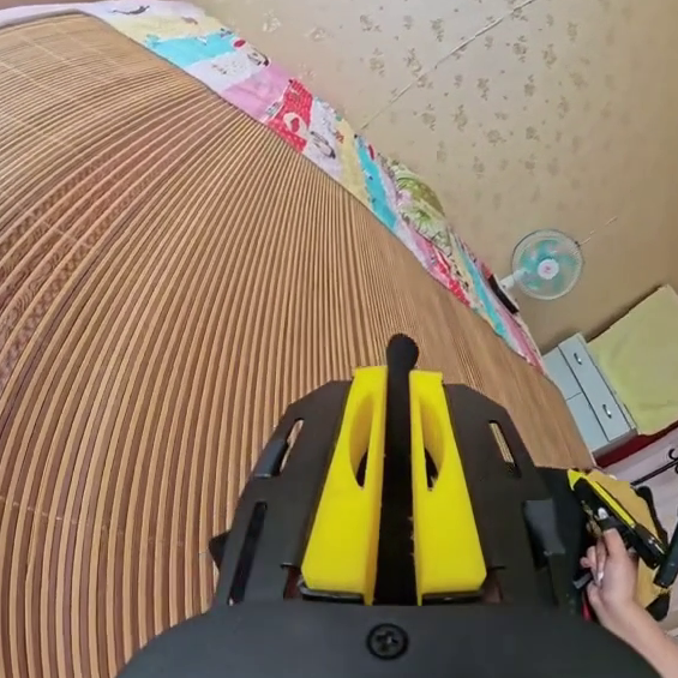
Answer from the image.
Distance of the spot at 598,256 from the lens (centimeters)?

178.0

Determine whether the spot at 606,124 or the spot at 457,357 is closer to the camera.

spot at 457,357

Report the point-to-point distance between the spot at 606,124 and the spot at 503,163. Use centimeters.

64.6

